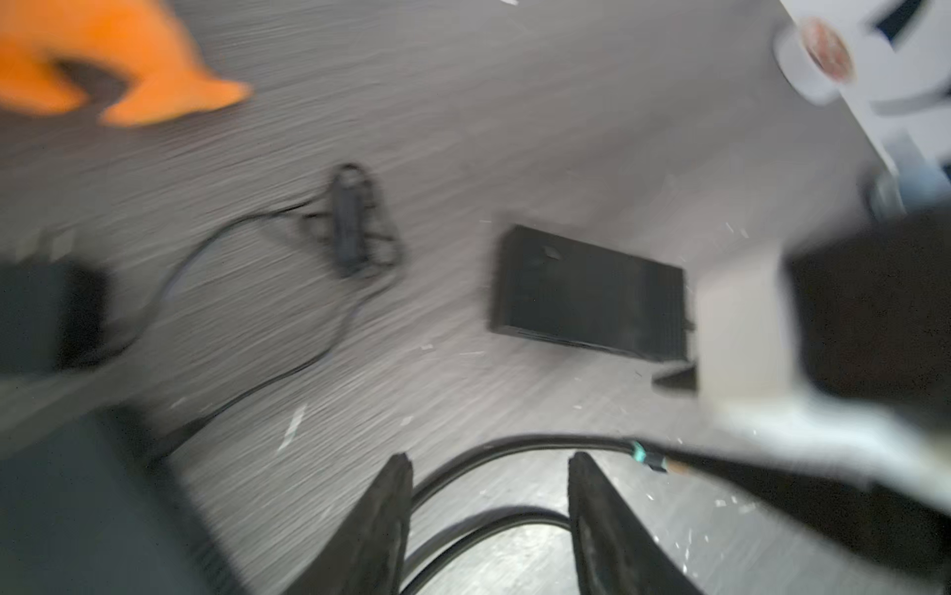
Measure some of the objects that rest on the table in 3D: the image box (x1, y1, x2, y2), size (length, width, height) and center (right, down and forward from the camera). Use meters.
black power adapter: [328, 168, 374, 277], [0.073, 0.025, 0.015], [-0.079, -0.048, 0.215] m

